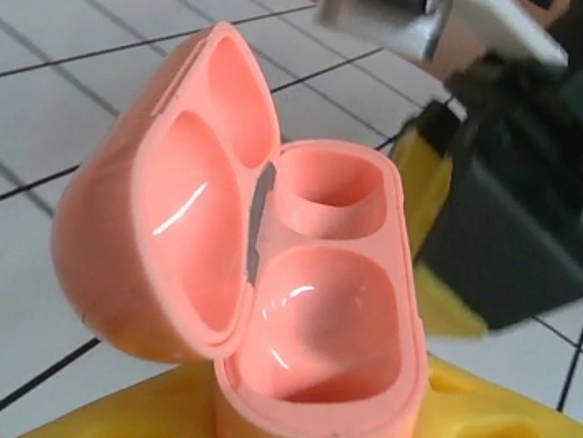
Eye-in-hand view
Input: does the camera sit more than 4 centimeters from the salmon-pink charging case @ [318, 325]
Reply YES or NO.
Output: YES
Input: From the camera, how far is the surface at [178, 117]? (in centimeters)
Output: 6.9 centimeters
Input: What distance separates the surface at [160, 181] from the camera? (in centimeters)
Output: 6.2 centimeters
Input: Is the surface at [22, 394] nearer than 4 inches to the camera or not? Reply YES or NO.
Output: NO
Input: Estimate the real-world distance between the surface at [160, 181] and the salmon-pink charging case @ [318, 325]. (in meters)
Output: 0.025 meters
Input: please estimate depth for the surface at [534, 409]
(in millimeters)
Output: 73 millimeters
